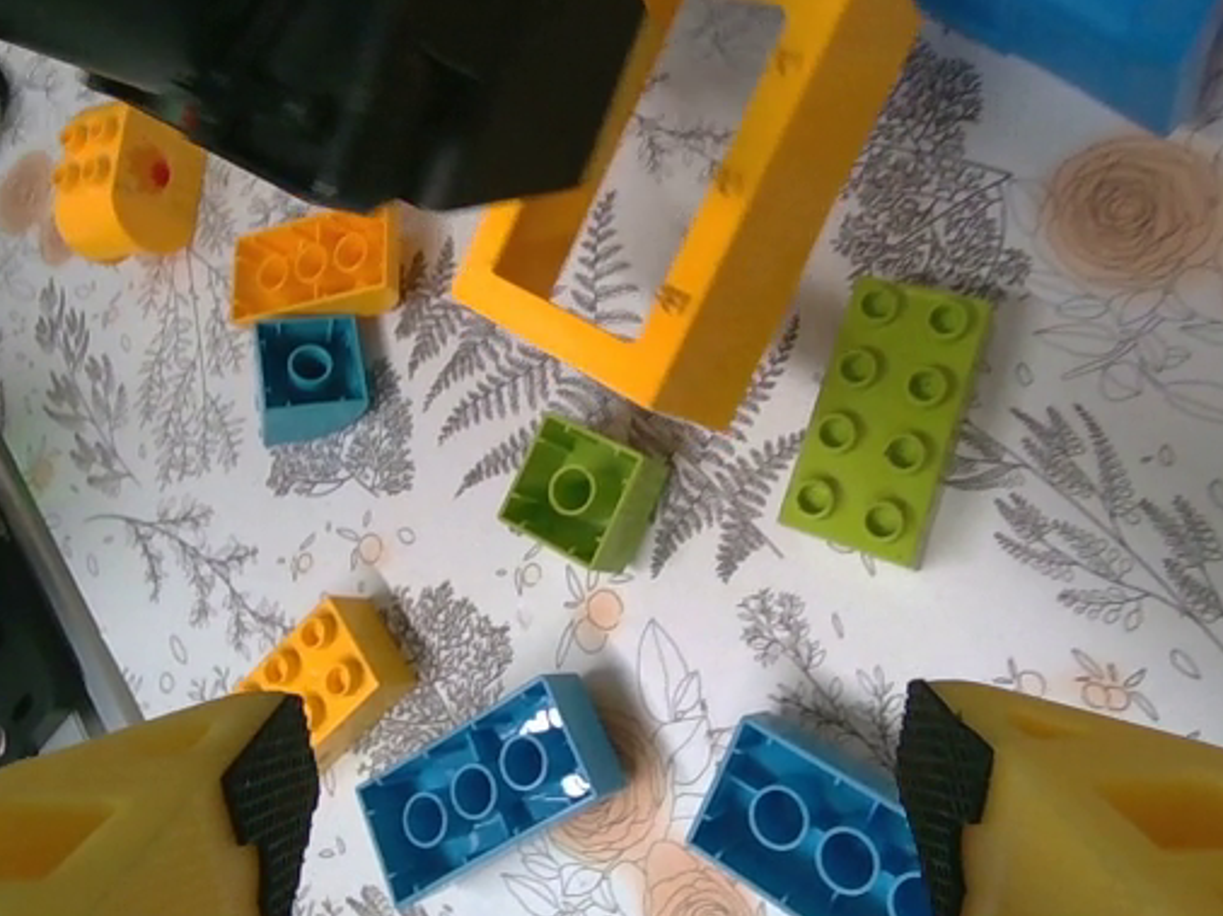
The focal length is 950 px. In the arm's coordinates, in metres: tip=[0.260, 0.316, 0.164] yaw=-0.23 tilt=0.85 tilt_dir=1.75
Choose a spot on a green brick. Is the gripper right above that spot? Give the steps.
Green brick: pixel (902, 370)
Where the gripper would land: (862, 702)
Error right in the image: about 0.020 m
Error up in the image: about 0.072 m
Image right, in the arm's axes = (cos(yaw), sin(yaw)) = (cos(-0.23), sin(-0.23)) = (0.974, -0.228)
Image up, in the arm's axes = (-sin(yaw), cos(yaw)) = (0.228, 0.974)
Move = error right * image right + error up * image up = 0.020 * (0.974, -0.228) + 0.072 * (0.228, 0.974) = (0.036, 0.066) m
New position = tip + move = (0.260, 0.316) + (0.036, 0.066) = (0.296, 0.382) m
Distance to move = sqrt(0.036^2 + 0.066^2) = 0.075 m
Lined up (within 0.02 m)? 0.075 >= 0.02, so no
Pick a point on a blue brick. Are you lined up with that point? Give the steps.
Blue brick: pixel (535, 757)
Where the gripper would land: (862, 702)
Error right in the image: about -0.079 m
Error up in the image: about -0.012 m
Image right, in the arm's axes = (cos(yaw), sin(yaw)) = (cos(-0.23), sin(-0.23)) = (0.974, -0.228)
Image up, in the arm's axes = (-sin(yaw), cos(yaw)) = (0.228, 0.974)
Move = error right * image right + error up * image up = -0.079 * (0.974, -0.228) + (-0.012) * (0.228, 0.974) = (-0.080, 0.006) m
New position = tip + move = (0.260, 0.316) + (-0.080, 0.006) = (0.180, 0.322) m
Distance to move = sqrt((-0.080)^2 + 0.006^2) = 0.080 m
Lined up (within 0.02 m)? 0.080 >= 0.02, so no
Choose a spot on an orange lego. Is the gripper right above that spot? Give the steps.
Orange lego: pixel (847, 35)
Where the gripper would land: (862, 702)
Error right in the image: about 0.024 m
Error up in the image: about 0.118 m
Image right, in the arm's axes = (cos(yaw), sin(yaw)) = (cos(-0.23), sin(-0.23)) = (0.974, -0.228)
Image up, in the arm's axes = (-sin(yaw), cos(yaw)) = (0.228, 0.974)
Move = error right * image right + error up * image up = 0.024 * (0.974, -0.228) + 0.118 * (0.228, 0.974) = (0.050, 0.109) m
New position = tip + move = (0.260, 0.316) + (0.050, 0.109) = (0.310, 0.425) m
Distance to move = sqrt(0.050^2 + 0.109^2) = 0.120 m
Lined up (within 0.02 m)? 0.120 >= 0.02, so no
